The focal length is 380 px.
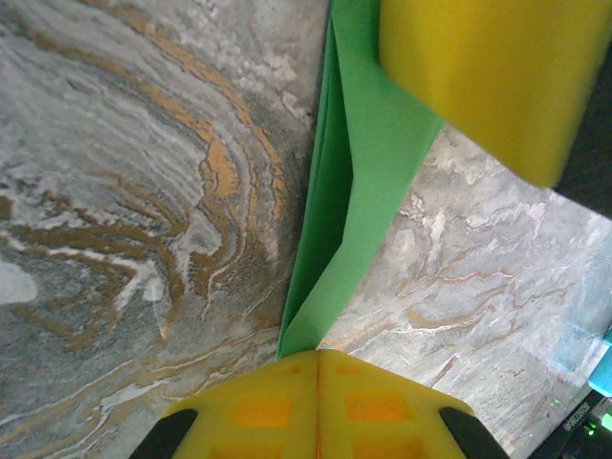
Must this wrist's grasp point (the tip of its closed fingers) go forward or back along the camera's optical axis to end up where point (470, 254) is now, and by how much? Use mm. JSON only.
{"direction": "forward", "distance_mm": 30}

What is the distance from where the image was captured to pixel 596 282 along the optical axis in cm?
22.7

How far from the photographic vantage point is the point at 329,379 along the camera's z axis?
73 millimetres

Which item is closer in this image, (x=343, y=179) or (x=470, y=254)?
(x=343, y=179)

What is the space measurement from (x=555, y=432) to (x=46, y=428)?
0.413 metres

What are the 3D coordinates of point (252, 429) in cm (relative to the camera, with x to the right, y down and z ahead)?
(-0.9, 3.1, 5.8)

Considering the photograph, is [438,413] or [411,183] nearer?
[438,413]

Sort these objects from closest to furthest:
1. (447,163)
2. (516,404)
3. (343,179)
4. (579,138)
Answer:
(579,138) < (343,179) < (447,163) < (516,404)

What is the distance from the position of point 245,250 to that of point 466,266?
0.084 m

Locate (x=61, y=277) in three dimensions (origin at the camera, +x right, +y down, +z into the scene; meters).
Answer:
(-0.037, 0.007, 0.055)

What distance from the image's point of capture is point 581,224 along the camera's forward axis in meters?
0.173

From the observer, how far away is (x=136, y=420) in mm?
72

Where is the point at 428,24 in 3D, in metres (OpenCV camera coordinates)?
(0.018, -0.031, 0.057)

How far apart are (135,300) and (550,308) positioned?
0.204 meters

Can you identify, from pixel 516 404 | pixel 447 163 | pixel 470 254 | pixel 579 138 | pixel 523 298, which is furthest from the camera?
pixel 516 404

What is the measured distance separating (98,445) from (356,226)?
0.066 meters

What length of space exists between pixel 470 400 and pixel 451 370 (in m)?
0.041

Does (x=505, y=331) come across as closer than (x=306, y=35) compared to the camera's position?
No

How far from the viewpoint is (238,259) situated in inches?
2.82

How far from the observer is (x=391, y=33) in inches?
2.53

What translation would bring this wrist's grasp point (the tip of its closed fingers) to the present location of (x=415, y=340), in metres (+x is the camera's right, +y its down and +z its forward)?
(0.033, 0.002, 0.031)

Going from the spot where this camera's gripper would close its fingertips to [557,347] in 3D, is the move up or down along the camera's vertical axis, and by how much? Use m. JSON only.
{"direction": "down", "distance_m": 0.039}

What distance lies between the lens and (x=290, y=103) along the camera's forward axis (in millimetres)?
66

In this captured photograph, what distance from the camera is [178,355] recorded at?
0.072 metres

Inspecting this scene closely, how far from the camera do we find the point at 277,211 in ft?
0.239

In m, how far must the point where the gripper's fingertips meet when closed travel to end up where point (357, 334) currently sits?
0.017
